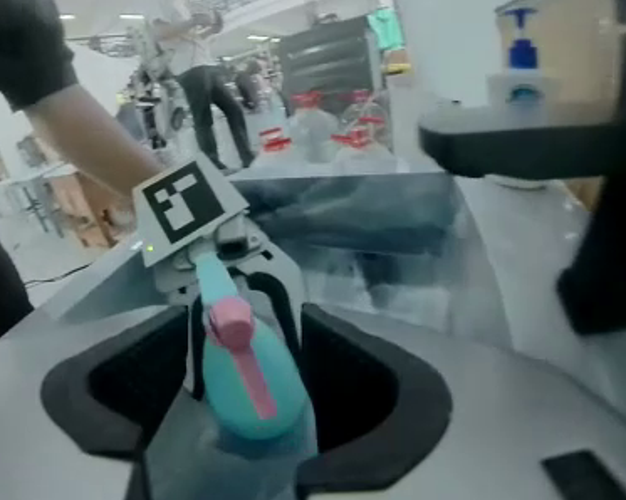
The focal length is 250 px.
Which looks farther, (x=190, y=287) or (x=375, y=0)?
(x=375, y=0)

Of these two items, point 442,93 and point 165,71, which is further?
point 165,71

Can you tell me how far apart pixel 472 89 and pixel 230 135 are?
5.044 ft

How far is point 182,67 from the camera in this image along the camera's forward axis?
1.085 m

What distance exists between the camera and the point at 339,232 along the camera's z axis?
395 millimetres

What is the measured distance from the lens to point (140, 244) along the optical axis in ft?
0.912

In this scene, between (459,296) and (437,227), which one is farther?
(437,227)

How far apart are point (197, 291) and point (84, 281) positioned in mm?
163

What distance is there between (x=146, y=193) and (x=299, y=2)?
604.7 centimetres

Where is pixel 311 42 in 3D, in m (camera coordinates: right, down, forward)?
(0.047, -1.008, 0.994)

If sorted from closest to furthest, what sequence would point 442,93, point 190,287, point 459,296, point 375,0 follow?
point 190,287 → point 459,296 → point 442,93 → point 375,0

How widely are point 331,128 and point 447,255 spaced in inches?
36.58

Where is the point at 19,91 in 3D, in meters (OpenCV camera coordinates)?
(-0.331, -0.161, 0.123)

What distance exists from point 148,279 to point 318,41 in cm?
129.5

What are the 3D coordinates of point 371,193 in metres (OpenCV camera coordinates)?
(0.080, -0.073, 0.340)

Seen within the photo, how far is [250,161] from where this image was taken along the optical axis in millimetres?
1773

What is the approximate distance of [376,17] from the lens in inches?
112.54

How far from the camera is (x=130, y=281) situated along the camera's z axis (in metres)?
0.260

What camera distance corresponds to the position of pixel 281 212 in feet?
1.305

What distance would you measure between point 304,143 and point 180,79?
3.023 feet

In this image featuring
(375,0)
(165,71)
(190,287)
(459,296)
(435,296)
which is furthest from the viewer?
(375,0)

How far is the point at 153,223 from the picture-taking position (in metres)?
0.167

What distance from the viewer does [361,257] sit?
401 millimetres
